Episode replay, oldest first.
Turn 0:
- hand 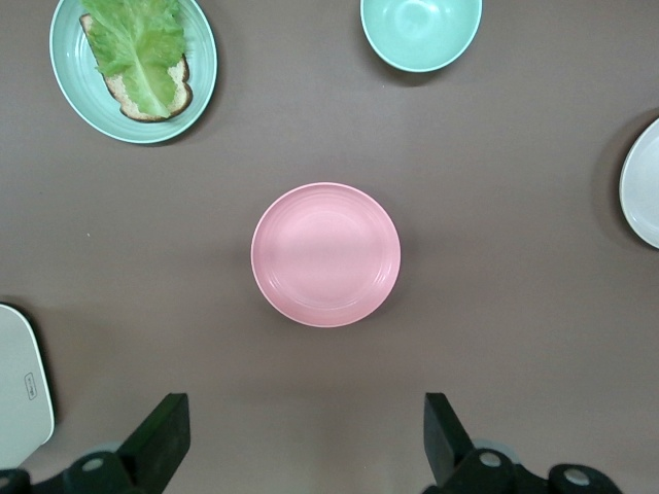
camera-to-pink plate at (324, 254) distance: 55.4 centimetres
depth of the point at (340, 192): 52.6 centimetres
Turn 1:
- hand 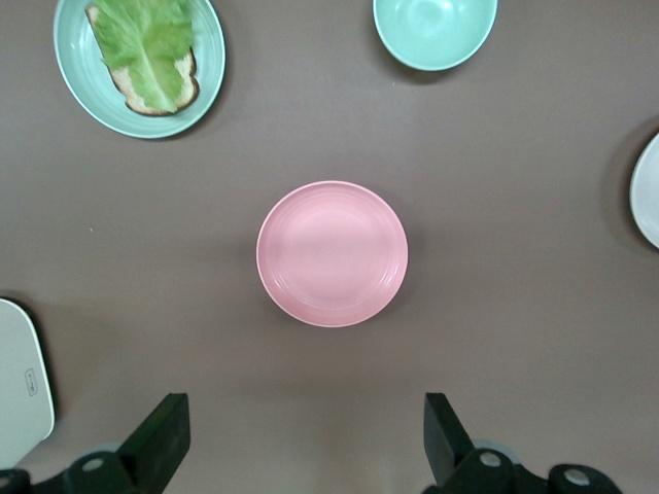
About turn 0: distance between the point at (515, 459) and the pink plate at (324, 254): 44.2 centimetres
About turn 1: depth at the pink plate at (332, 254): 54.7 centimetres
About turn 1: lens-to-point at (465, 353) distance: 57.9 centimetres
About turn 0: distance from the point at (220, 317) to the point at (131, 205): 19.8 centimetres
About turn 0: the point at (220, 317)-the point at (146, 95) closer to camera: the point at (146, 95)
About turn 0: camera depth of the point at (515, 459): 61.8 centimetres
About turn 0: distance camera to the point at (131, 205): 54.1 centimetres
